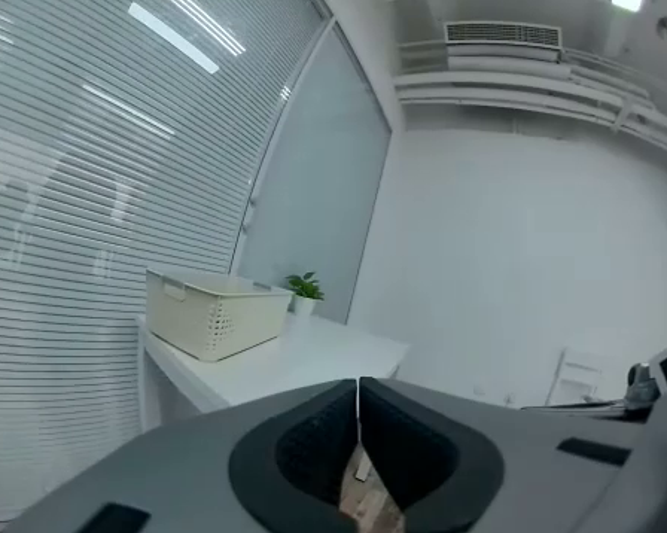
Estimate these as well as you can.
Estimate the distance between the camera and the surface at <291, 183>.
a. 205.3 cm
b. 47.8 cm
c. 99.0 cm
c. 99.0 cm
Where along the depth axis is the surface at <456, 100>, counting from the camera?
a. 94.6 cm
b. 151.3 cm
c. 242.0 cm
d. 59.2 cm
b. 151.3 cm
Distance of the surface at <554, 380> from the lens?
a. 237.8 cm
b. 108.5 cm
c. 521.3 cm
b. 108.5 cm
